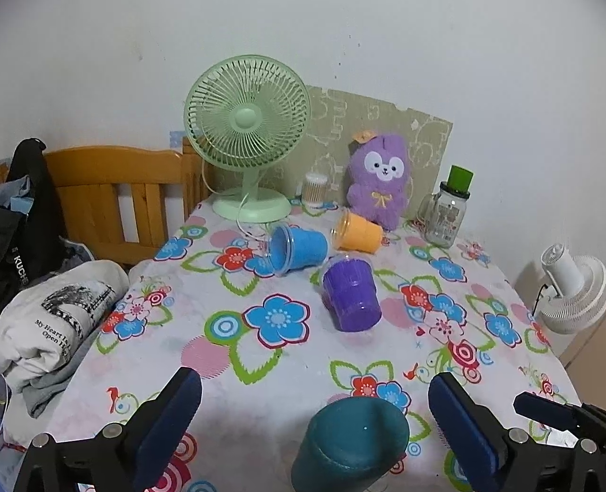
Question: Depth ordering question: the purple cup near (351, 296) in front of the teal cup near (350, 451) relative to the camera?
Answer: no

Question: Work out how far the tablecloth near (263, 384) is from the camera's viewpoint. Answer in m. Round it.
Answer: It's about 0.27 m away.

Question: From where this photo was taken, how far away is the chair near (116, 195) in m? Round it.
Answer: The chair near (116, 195) sits about 0.73 m away.

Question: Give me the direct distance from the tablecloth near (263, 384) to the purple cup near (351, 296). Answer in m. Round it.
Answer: Just about 0.15 m.

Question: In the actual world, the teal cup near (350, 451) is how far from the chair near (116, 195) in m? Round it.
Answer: I'd say 0.88 m.

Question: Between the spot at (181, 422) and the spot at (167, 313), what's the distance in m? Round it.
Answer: ~0.29 m

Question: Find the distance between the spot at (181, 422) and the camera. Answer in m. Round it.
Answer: About 0.08 m from the camera.

